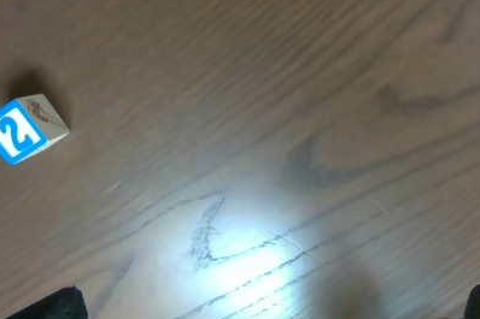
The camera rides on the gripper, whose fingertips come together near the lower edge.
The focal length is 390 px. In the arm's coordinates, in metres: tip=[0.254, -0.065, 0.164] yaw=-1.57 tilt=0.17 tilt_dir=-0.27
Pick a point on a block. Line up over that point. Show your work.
Block: pixel (25, 126)
Where the gripper would land: (259, 157)
Offset right in the picture: about -0.136 m
Offset up in the picture: about 0.026 m
Picture right, in the arm's axes = (cos(yaw), sin(yaw)) = (cos(-1.57), sin(-1.57)) = (0.001, -1.000)
Picture up, in the arm's axes = (-sin(yaw), cos(yaw)) = (1.000, 0.001)
Move = offset right * picture right + offset up * picture up = -0.136 * (0.001, -1.000) + 0.026 * (1.000, 0.001) = (0.026, 0.136) m
New position = tip + move = (0.254, -0.065) + (0.026, 0.136) = (0.280, 0.071) m
Length of the move = sqrt(0.026^2 + 0.136^2) = 0.138 m
Lined up before the move (within 0.02 m)? 0.138 >= 0.02, so no
